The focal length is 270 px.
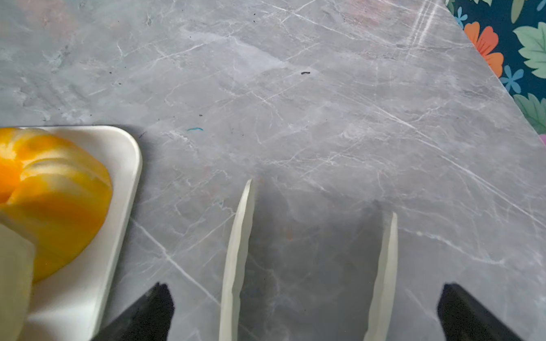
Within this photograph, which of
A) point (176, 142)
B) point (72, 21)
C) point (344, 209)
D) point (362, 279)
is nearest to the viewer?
point (362, 279)

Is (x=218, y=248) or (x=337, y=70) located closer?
(x=218, y=248)

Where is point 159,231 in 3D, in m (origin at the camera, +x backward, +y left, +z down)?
(-0.204, 0.077, 0.038)

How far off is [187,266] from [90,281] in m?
0.056

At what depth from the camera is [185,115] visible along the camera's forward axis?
0.822ft

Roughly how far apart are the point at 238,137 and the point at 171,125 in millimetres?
60

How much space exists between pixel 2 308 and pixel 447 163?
27.5 centimetres

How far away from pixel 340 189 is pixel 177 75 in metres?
0.188

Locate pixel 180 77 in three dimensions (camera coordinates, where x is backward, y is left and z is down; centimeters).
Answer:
(-27.3, 8.9, -8.7)

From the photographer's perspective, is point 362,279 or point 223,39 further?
point 223,39

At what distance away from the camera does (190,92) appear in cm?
26.3

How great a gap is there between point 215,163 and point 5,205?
116 millimetres

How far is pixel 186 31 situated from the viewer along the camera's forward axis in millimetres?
305

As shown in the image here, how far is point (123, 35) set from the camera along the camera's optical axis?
0.997 feet

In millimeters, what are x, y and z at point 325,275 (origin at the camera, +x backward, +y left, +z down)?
(-185, -36, 64)

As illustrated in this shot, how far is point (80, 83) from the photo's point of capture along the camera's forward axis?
272 mm

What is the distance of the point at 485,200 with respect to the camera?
201 millimetres

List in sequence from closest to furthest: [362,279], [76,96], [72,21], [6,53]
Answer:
[362,279] → [76,96] → [6,53] → [72,21]

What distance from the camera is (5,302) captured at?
130mm

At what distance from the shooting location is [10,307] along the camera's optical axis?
0.131 metres

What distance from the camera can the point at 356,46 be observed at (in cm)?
28.9

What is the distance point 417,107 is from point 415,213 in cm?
10.3

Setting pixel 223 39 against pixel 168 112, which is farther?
pixel 223 39
